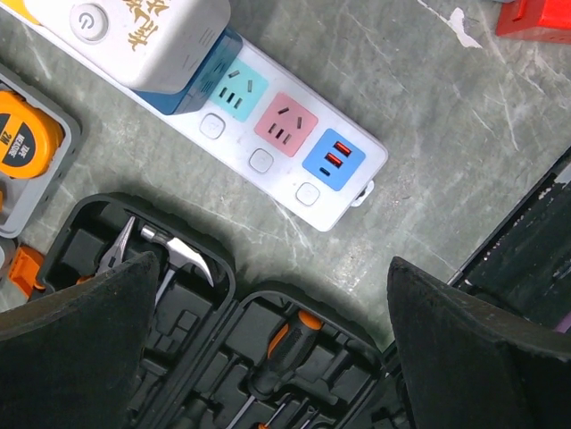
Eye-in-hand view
Input: What distance is the point at (566,113) from the camera at, in m? Reply in plain English.
Output: About 0.282 m.
Input: Estimate the distance between the camera and the point at (84,366). Measure in m. Reply in plain English.
Output: The camera is 0.095 m from the point at (84,366).
Input: Along the viewing direction, how far away is the point at (388,157), in m? Reply in plain English.
Output: Looks like 0.302 m.
Input: Report the depth value at the point at (97,345). Measure in m. Reply in plain English.
Output: Roughly 0.101 m.
Input: Depth estimate for the point at (345,50), please. Measure in m. Reply in plain English.
Output: Estimated at 0.280 m.
Input: the depth at the point at (543,116), in m? Reply in plain English.
Output: It's roughly 0.284 m from the lens.
Input: Quick one: depth of the point at (441,191), in m? Reply in plain English.
Output: Roughly 0.308 m.
Input: Let me check the distance from the point at (543,116) to the point at (345,50). Measure in m. Reply in plain English.
Output: approx 0.156 m
